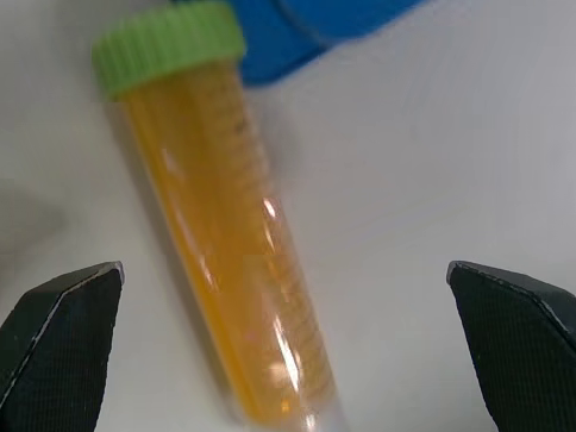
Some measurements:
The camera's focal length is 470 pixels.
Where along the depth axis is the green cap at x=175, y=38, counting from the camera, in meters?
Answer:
The camera is 0.094 meters from the green cap at x=175, y=38.
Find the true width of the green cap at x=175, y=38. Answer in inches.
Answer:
Close to 0.5 inches.
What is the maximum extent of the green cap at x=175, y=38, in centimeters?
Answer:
Looks like 3.2 centimeters.
